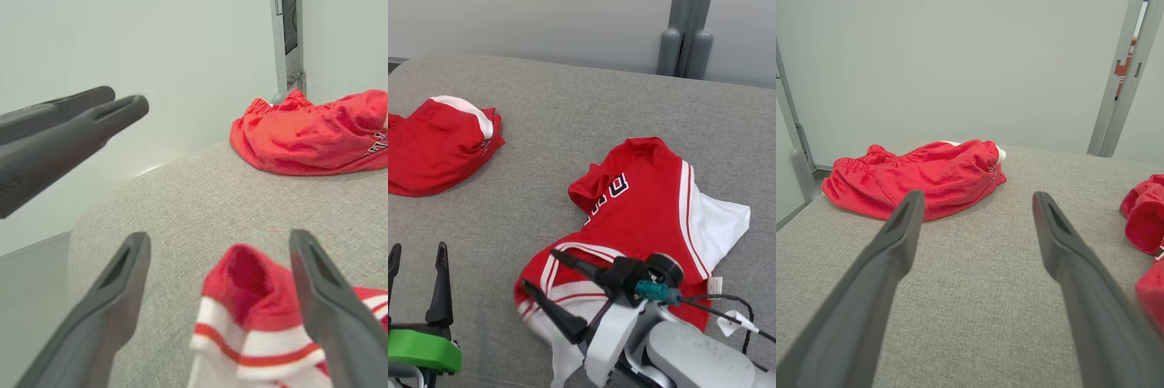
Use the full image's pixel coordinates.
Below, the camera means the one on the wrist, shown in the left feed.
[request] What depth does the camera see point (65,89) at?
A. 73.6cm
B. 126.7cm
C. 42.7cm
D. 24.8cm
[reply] A
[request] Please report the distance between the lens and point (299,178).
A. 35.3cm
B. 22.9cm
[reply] A
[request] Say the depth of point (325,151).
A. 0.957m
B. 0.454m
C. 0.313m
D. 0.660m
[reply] C
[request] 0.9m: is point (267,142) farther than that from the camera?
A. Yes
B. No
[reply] B
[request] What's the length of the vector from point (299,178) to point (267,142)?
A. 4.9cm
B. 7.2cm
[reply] A
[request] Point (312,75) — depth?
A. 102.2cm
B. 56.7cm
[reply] A
